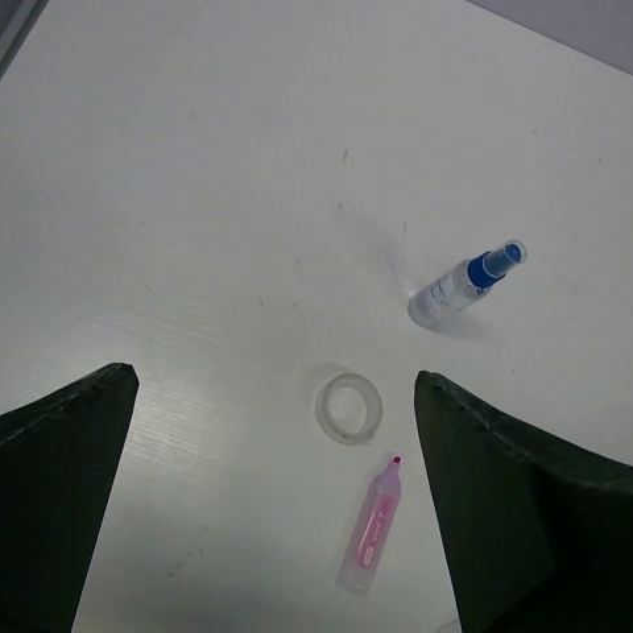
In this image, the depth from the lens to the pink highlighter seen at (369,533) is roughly 15.2 in.
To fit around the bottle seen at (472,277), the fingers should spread 1.2 in.
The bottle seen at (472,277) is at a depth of 14.3 in.
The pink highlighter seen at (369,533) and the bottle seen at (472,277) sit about 8.0 in from each other.
